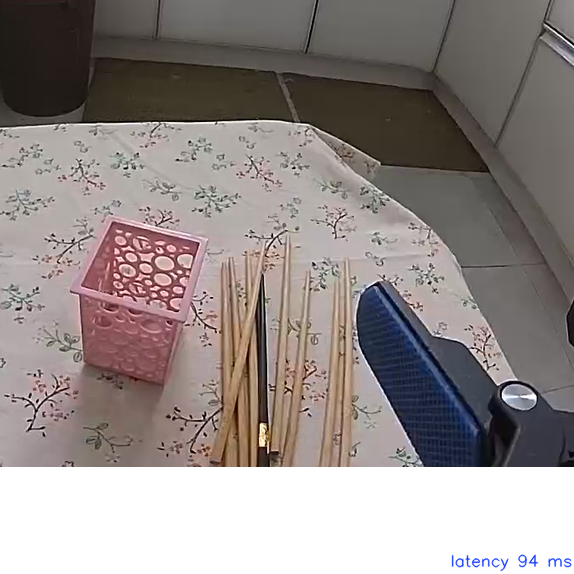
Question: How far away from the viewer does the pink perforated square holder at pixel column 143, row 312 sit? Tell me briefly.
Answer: About 12.7 in.

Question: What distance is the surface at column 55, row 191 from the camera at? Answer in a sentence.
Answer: I'd say 20.1 in.

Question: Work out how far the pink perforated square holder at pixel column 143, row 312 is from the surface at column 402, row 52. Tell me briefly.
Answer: About 50.2 in apart.

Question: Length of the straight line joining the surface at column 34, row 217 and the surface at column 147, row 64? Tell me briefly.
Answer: Straight line: 35.7 in.

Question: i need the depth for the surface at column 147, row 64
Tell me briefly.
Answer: 50.0 in.

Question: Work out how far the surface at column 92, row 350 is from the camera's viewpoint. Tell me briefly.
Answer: Looks like 14.5 in.

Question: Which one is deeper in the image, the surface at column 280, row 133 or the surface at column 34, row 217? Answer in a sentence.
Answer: I'd go with the surface at column 280, row 133.

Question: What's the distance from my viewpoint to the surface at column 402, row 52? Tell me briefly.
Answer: Somewhere near 54.8 in.

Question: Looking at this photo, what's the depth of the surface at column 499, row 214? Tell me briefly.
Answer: 45.1 in.

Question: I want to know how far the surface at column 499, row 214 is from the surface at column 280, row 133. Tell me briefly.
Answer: Somewhere around 27.9 in.

